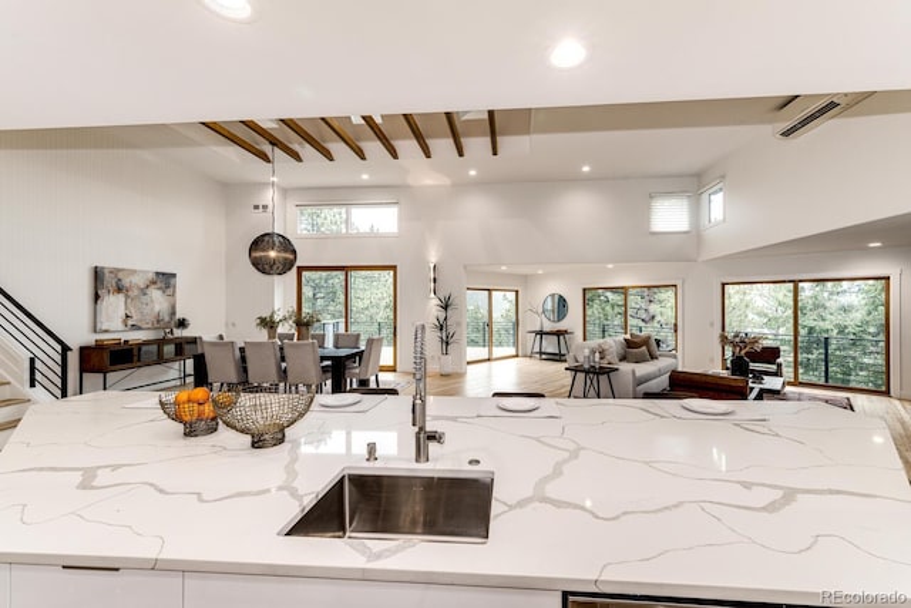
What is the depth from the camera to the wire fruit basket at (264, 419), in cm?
146.0
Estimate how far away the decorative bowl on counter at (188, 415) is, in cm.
155.0
